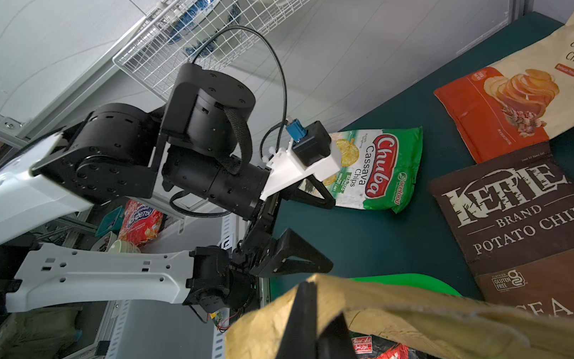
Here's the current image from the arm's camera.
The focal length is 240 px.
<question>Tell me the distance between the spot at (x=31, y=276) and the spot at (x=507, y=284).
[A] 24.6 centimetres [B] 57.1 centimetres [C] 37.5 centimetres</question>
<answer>[B]</answer>
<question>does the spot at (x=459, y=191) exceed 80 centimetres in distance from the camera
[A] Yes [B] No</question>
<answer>[B]</answer>
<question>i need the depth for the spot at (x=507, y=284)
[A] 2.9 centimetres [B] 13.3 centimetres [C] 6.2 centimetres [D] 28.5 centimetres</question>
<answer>[D]</answer>
